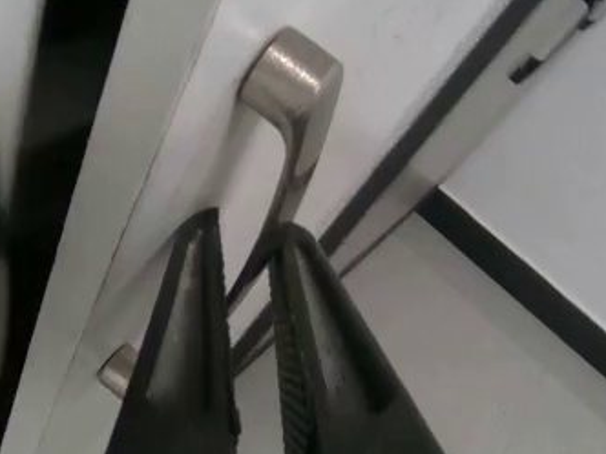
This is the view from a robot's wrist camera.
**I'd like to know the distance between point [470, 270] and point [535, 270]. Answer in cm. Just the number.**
10.1

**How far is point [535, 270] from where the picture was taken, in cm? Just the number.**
105.3

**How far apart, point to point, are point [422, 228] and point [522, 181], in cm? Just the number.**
18.4

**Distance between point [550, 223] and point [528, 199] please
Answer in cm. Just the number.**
5.0

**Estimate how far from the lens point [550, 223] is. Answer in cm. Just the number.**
101.3

